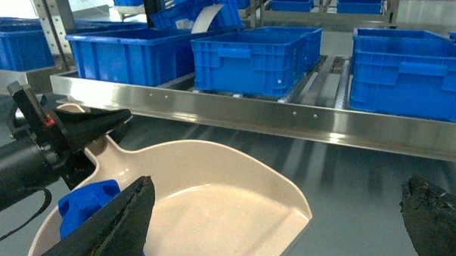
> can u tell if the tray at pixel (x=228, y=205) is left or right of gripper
Left.
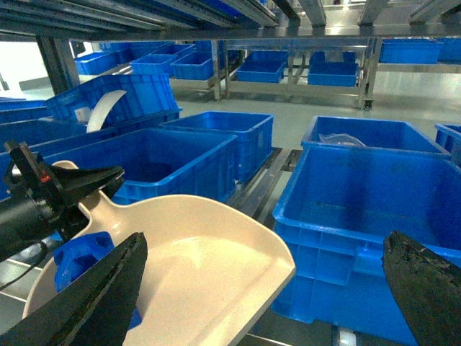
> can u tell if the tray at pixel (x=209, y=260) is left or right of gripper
Left.
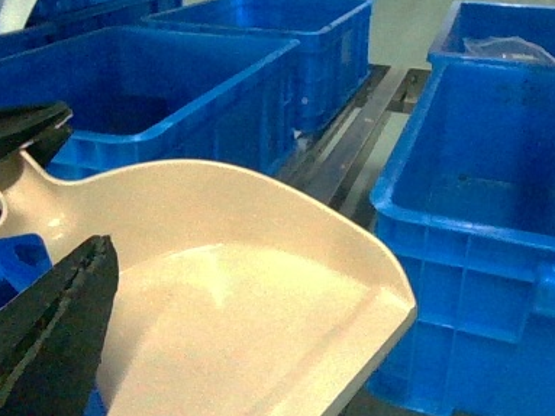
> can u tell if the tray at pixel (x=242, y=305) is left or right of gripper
Left.
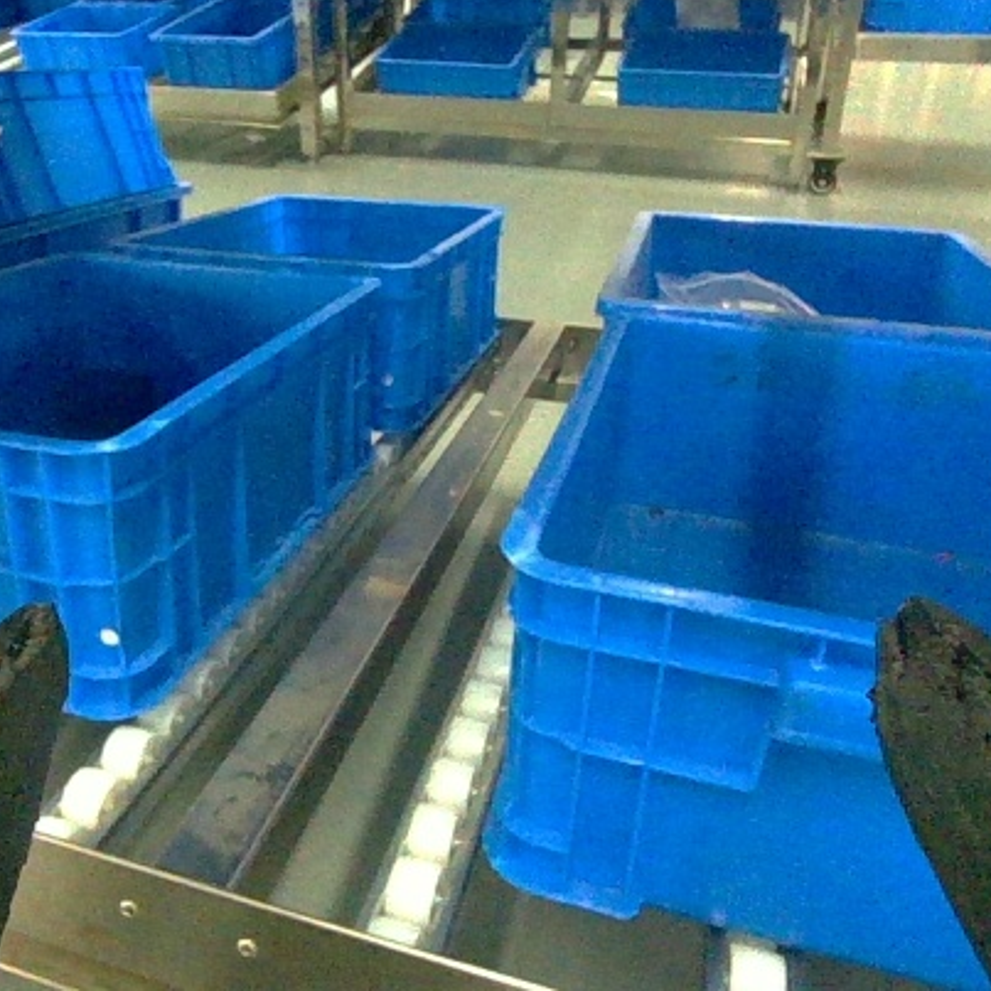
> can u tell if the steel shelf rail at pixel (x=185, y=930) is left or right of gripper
Left.
